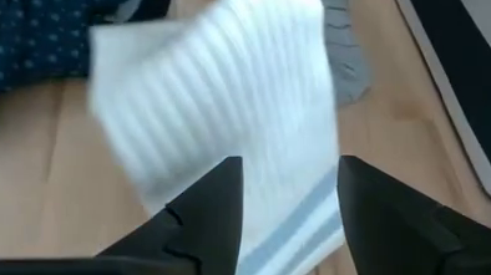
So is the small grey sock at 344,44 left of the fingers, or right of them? I'd say right.
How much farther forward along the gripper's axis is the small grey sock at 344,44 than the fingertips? Roughly 0.271 m ahead of the tips.
